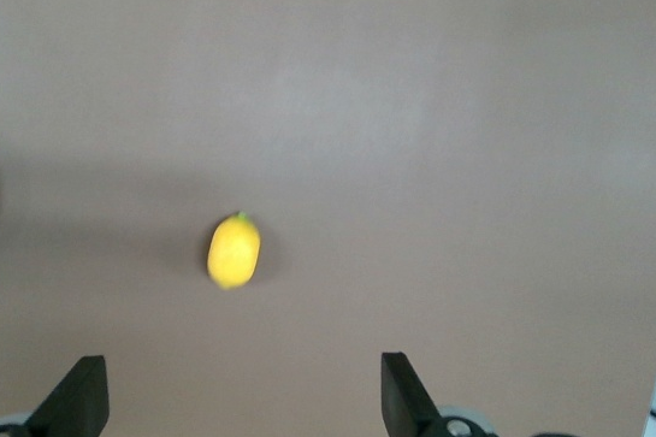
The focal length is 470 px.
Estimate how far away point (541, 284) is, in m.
0.636
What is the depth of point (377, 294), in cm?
62.5
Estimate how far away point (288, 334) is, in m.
0.625
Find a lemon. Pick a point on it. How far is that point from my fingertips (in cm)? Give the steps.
Where the fingertips would meet: at (245, 360), depth ≈ 16.4 cm
Lemon: at (234, 249), depth ≈ 54.6 cm
Ahead = object depth - fingertip depth = 54.6 - 16.4 = 38.2 cm
Right of the fingertips ≈ -3.9 cm
Down from the fingertips ≈ 0.9 cm
Distance = √(ahead² + right² + down²) = √(38.2² + (-3.9)² + 0.9²) = 38.4 cm
